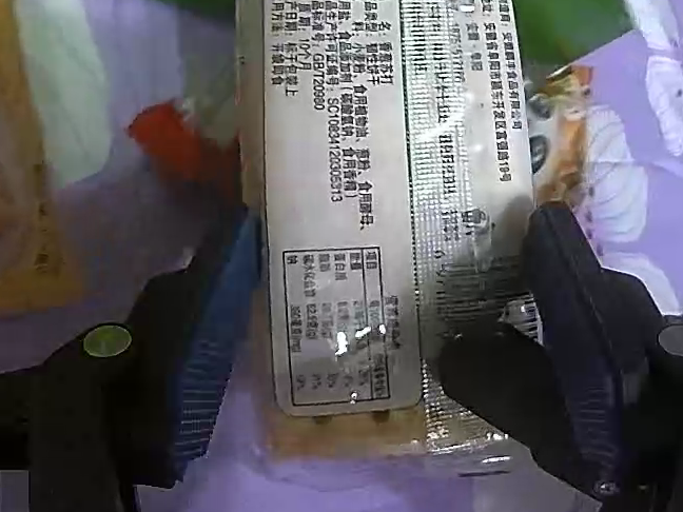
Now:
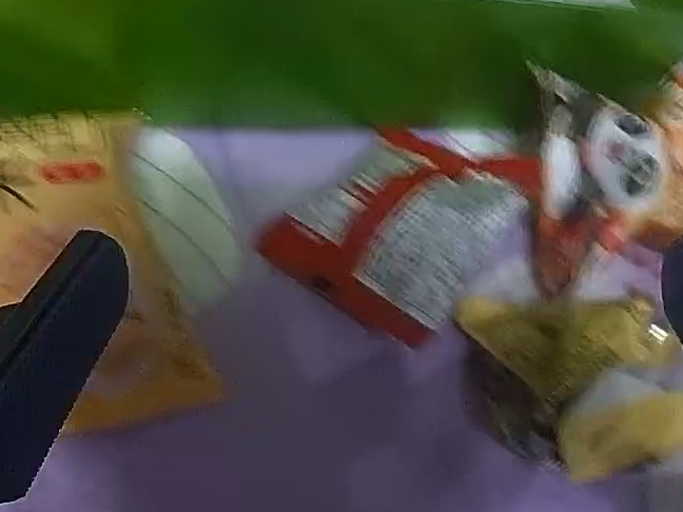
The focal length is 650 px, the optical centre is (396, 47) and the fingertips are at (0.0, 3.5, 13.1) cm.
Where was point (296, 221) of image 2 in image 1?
[179, 114]
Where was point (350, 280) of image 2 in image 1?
[226, 193]
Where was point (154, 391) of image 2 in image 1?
[3, 284]
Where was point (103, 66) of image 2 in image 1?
out of view
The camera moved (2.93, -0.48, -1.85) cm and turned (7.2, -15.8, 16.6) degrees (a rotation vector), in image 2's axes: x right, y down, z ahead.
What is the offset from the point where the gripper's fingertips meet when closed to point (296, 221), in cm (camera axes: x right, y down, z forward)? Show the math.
In image 1: (179, 114)
Lens distortion: small
Without the rotation = (179, 114) rotated by (-7.2, 15.8, -16.6) degrees = (399, 225)
Shift in x = 399 − 296 = 103 px
Pixels from centre = 399 − 396 = 3 px
Depth = (focal length × move right − pixels from centre × move ahead) / shift = (650 × 2.93 − 3 × (-1.85)) / 103 = (1904.5 − (-5.55)) / 103 = 1910.05 / 103 = 18.5 cm
Right of the camera ≈ -3.0 cm
Down from the camera ≈ 5.1 cm
Offset = (right, down, depth) − fingertips = (-3.0, 5.1, 18.5) − (0.0, 3.5, 13.1) = (-3.0, 1.6, 5.4) cm
Between the fingers? no
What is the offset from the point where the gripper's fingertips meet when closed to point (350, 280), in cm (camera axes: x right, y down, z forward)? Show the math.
In image 1: (226, 193)
Lens distortion: small
Without the rotation = (226, 193) rotated by (-7.2, 15.8, -16.6) degrees = (465, 294)
Shift in x = 465 − 350 = 115 px
Pixels from centre = 465 − 396 = 69 px
Depth = (focal length × move right − pixels from centre × move ahead) / shift = (650 × 2.93 − 69 × (-1.85)) / 115 = (1904.5 − (-127.65)) / 115 = 2032.15 / 115 = 17.7 cm
Right of the camera ≈ -1.3 cm
Down from the camera ≈ 6.7 cm
Offset = (right, down, depth) − fingertips = (-1.3, 6.7, 17.7) − (0.0, 3.5, 13.1) = (-1.3, 3.2, 4.6) cm
Between the fingers? no
